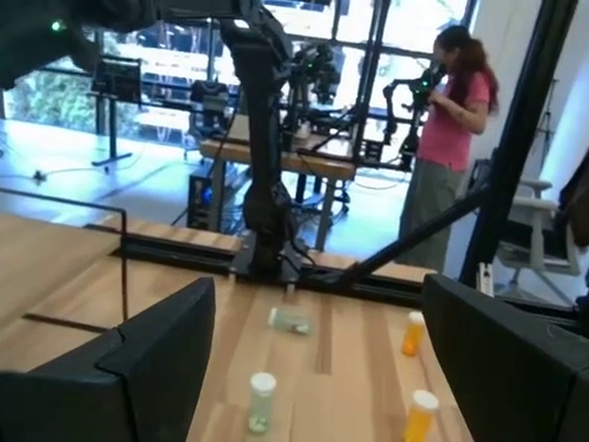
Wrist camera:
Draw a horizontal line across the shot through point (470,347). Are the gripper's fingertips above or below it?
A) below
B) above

B)

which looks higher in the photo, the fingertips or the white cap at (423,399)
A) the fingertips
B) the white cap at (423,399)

A)

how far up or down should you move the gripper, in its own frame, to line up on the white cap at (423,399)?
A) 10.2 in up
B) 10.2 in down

B)

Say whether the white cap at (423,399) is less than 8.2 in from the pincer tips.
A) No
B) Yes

A)

